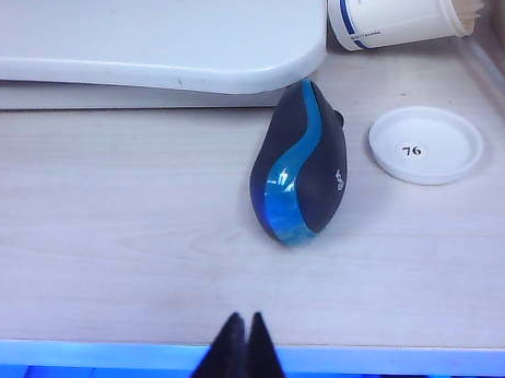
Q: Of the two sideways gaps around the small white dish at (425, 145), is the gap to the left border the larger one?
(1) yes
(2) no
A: (1) yes
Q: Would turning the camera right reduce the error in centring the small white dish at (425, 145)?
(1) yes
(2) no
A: (1) yes
